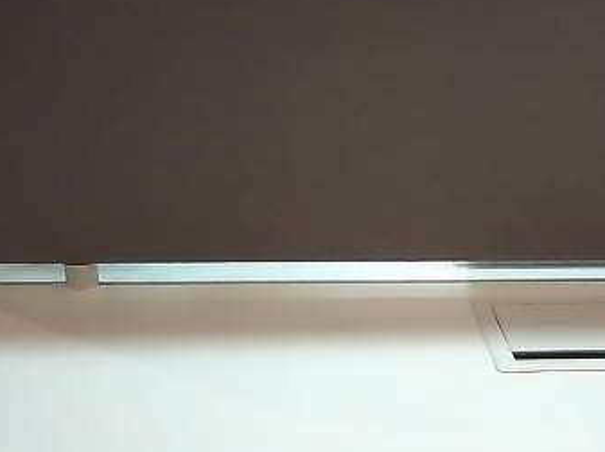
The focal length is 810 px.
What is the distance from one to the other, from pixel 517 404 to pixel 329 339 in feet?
0.48

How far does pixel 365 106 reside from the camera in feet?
1.98

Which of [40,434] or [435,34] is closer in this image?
[40,434]

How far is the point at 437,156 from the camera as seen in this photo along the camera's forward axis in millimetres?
615

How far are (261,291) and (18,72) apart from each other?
0.23m

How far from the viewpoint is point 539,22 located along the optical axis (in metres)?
0.57

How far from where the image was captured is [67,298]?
0.65 meters

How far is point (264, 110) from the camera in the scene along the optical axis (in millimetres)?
609

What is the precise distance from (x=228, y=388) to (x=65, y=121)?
241 mm

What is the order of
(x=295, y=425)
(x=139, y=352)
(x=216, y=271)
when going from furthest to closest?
1. (x=216, y=271)
2. (x=139, y=352)
3. (x=295, y=425)

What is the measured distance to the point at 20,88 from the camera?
61.4 cm

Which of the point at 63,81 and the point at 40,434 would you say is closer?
the point at 40,434

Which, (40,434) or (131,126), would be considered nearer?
(40,434)

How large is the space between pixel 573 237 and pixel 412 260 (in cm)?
13.2

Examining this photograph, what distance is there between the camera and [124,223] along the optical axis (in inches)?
25.65

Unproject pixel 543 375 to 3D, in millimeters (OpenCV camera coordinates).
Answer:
(155, 97, 509)

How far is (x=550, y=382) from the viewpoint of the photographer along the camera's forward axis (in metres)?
0.50

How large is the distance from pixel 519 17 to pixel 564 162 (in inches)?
4.58

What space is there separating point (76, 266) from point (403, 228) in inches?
10.15

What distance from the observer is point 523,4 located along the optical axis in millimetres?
567

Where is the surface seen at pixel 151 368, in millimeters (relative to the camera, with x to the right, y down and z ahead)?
(-97, 93, 541)

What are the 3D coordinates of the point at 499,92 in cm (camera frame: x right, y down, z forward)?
(14.5, -9.9, 59.2)

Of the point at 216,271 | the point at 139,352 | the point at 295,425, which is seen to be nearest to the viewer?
the point at 295,425
